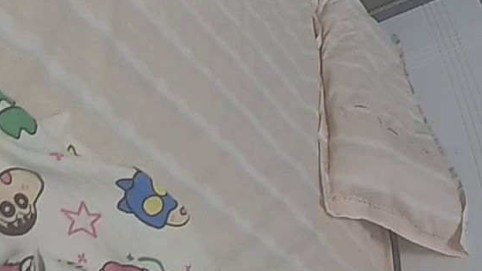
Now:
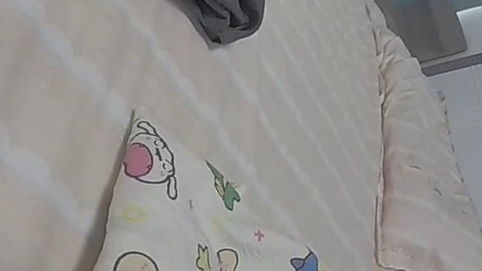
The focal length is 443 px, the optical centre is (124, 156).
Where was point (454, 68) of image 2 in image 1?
[406, 9]
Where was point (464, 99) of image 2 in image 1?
[420, 39]
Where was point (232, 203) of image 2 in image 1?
[19, 120]
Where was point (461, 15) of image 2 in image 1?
out of view
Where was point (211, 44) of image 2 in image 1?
out of view
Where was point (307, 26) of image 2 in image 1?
out of view
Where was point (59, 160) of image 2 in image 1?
out of view
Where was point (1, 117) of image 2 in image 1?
out of view
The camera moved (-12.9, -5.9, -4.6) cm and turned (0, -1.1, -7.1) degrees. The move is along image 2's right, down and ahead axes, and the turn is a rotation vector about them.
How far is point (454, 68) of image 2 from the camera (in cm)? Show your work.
In image 1: (406, 9)
Lens distortion: too large to triangulate
Depth ~ 127.1 cm
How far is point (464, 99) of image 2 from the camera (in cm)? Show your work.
In image 1: (420, 39)
Lens distortion: too large to triangulate
Depth ~ 118.2 cm
